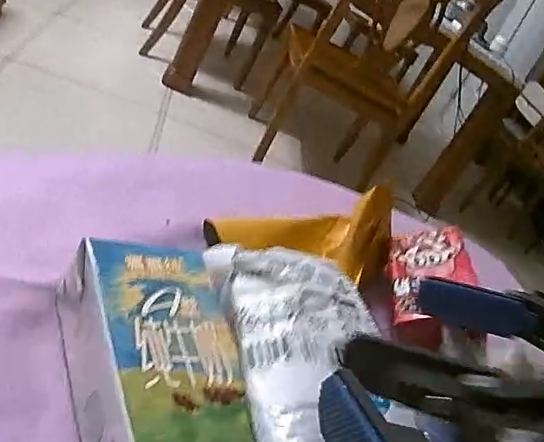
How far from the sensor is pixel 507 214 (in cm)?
323.1

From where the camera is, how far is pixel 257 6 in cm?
224.5

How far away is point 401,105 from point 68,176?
1.61 meters

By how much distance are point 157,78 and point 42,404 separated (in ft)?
6.91

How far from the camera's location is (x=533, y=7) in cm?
318.1

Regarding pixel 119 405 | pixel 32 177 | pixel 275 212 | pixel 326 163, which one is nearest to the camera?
pixel 119 405

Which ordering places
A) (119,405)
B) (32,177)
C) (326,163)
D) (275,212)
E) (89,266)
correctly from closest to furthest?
(119,405) < (89,266) < (32,177) < (275,212) < (326,163)

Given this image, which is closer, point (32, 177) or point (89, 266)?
point (89, 266)

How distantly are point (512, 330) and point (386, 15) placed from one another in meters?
1.56

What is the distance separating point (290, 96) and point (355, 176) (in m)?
0.71

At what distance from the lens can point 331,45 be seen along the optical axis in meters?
1.77

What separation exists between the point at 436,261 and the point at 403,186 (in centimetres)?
234.2

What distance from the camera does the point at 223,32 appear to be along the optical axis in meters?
2.89

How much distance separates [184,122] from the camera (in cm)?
193.4

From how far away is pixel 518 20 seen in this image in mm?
3303

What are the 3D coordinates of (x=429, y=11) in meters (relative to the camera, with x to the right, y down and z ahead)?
(0.519, -0.645, 1.477)

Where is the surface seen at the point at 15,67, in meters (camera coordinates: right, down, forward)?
(-0.917, -0.589, 1.679)

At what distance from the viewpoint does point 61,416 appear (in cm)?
16.3

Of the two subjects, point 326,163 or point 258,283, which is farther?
point 326,163

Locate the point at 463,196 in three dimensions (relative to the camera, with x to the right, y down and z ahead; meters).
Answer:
(1.155, -0.156, 2.944)

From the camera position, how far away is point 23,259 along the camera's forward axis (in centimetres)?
20.3

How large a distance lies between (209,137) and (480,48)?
1.24m

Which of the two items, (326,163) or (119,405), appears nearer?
(119,405)
